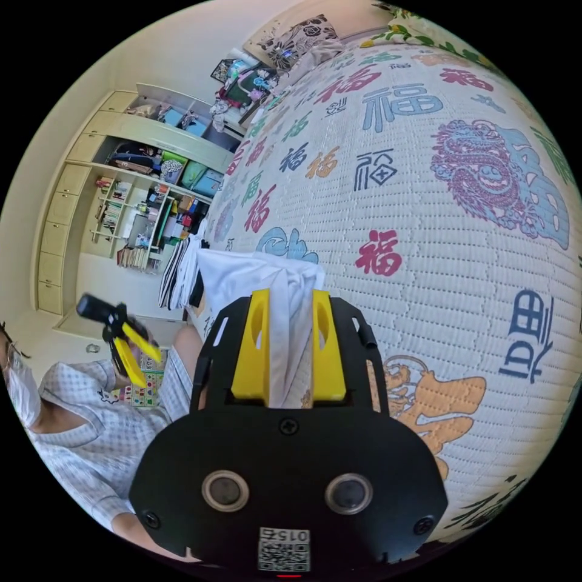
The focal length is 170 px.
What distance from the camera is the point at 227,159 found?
170.5cm

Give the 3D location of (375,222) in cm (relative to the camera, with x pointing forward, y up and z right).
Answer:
(13.7, 6.6, 7.8)

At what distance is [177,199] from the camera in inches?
65.28

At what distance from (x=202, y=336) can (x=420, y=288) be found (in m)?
0.522

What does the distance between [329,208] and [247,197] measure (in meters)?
0.284

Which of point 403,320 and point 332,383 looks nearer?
point 332,383

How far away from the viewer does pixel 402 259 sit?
11.8 centimetres

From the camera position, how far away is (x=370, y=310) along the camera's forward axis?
13.4 cm

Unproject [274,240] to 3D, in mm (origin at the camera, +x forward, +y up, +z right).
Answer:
(247, 81, -25)

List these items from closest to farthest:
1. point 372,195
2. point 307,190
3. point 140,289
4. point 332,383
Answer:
point 332,383 → point 372,195 → point 307,190 → point 140,289

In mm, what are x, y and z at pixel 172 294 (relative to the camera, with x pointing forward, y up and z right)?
(498, 1, -402)

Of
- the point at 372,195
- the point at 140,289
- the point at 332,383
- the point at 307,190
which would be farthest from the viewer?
the point at 140,289

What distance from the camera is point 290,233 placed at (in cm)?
22.2

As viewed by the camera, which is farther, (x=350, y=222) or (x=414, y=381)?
(x=350, y=222)

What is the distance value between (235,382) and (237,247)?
12.96 inches

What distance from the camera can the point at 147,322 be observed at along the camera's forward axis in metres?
1.904

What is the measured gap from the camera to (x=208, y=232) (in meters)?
0.588

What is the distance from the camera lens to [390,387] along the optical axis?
4.28 inches

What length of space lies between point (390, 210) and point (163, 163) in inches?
96.83

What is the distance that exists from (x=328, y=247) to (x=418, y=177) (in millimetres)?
116

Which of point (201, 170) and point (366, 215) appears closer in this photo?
point (366, 215)

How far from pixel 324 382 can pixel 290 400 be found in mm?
147

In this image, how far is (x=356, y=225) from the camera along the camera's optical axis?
0.152 metres
